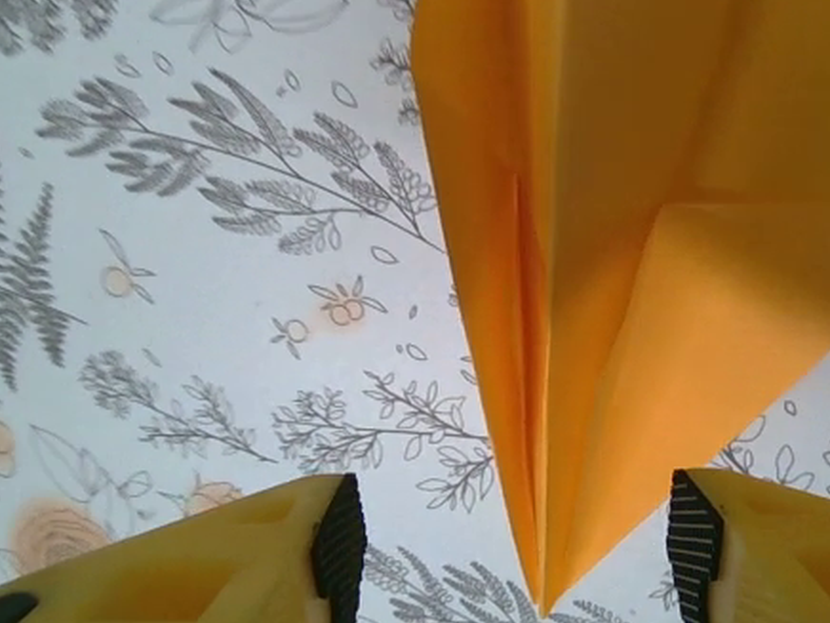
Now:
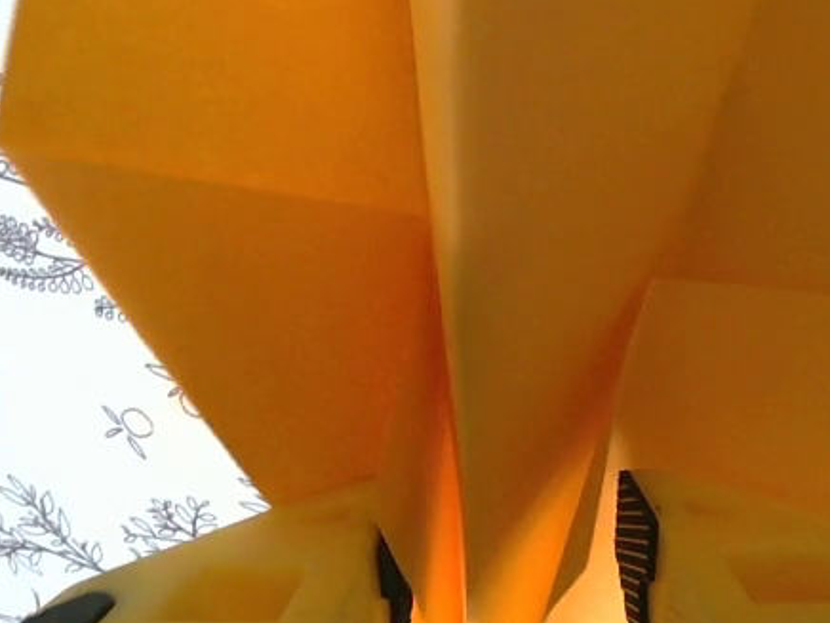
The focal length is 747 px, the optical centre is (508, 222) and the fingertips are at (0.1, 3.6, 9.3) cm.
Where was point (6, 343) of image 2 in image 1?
[210, 272]
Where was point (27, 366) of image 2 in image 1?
[223, 289]
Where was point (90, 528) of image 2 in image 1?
[248, 417]
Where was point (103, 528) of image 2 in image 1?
[258, 417]
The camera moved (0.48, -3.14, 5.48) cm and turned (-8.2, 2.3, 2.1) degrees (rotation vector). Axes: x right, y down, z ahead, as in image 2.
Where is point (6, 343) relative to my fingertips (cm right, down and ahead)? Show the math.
In image 1: (210, 272)
Lens distortion: small
With the camera's turn undone = (210, 272) rotated by (8.2, -2.3, -2.1) degrees = (175, 177)
Parallax in x = 175 - 6 = 169 px
Pixels from centre = 175 - 508 = -333 px
Depth = (focal length * move right - pixels from centre * move ahead) / parallax = (747 * 0.48 - (-333) * 5.48) / 169 = (358.56 - (-1824.84)) / 169 = 2183.4 / 169 = 12.9 cm
Right of the camera = (x - centre x) * depth / focal length = (6 - 508) * 12.9 / 747 = -8.7 cm
Down from the camera = (y - centre y) * depth / focal length = (343 - 222) * 12.9 / 747 = 2.1 cm
Offset = (right, down, depth) - fingertips = (-8.7, 2.1, 12.9) - (0.1, 3.6, 9.3) = (-8.8, -1.5, 3.6) cm
Would the fingertips close on that exact spot? no
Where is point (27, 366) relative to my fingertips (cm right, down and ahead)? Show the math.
In image 1: (223, 289)
Lens distortion: small
With the camera's turn undone = (223, 289) rotated by (8.2, -2.3, -2.1) degrees = (190, 193)
Parallax in y = 193 - 366 = -173 px
Pixels from centre = 193 - 222 = -29 px
Depth = (focal length * move down - pixels from centre * move ahead) / parallax = (747 * (-3.14) - (-29) * 5.48) / (-173) = (-2345.58 - (-158.92)) / (-173) = -2186.66 / (-173) = 12.6 cm
Right of the camera = (x - centre x) * depth / focal length = (27 - 508) * 12.6 / 747 = -8.1 cm
Down from the camera = (y - centre y) * depth / focal length = (366 - 222) * 12.6 / 747 = 2.4 cm
Offset = (right, down, depth) - fingertips = (-8.1, 2.4, 12.6) - (0.1, 3.6, 9.3) = (-8.2, -1.2, 3.3) cm
Would the fingertips close on that exact spot? no
